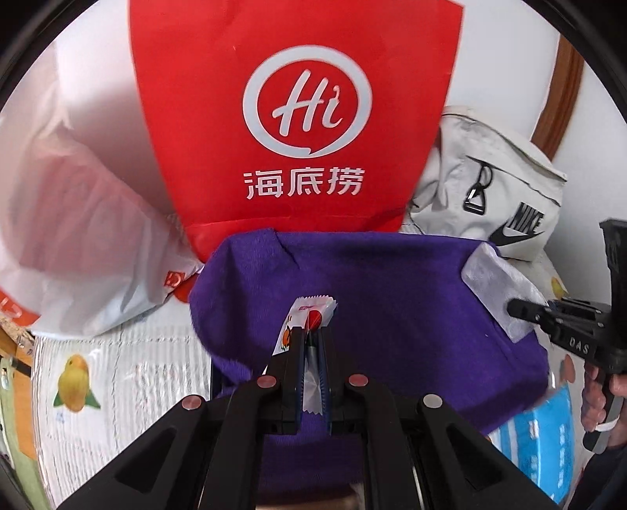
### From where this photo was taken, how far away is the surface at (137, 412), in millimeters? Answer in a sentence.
The distance from the camera to the surface at (137, 412) is 144 mm.

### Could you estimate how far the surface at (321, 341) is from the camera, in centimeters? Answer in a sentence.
In this image, the depth of the surface at (321, 341) is roughly 10.1 cm.

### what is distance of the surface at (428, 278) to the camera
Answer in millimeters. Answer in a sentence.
Looking through the camera, the surface at (428, 278) is about 246 mm away.

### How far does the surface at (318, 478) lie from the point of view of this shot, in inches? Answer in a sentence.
The surface at (318, 478) sits 4.4 in from the camera.

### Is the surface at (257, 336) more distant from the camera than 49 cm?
no

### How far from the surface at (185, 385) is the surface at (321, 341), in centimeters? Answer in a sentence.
The distance of the surface at (321, 341) from the surface at (185, 385) is about 14.5 cm.

